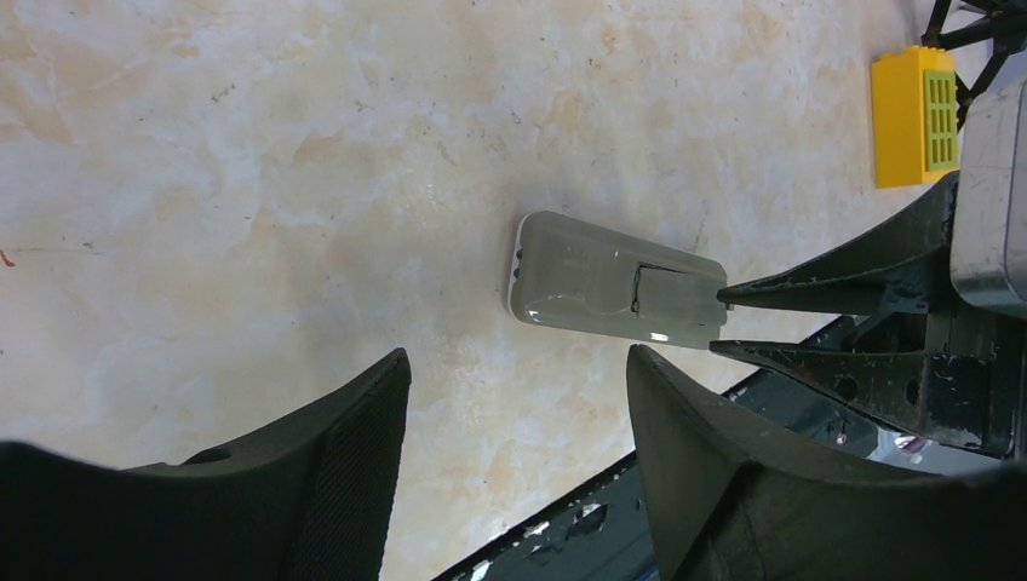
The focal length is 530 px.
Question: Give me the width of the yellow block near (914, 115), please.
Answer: Approximately 65 mm.

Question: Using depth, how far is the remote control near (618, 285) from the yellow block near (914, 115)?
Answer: Approximately 313 mm.

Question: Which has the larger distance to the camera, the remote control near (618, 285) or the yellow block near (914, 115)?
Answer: The yellow block.

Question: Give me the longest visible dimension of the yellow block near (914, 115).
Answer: Approximately 100 mm.

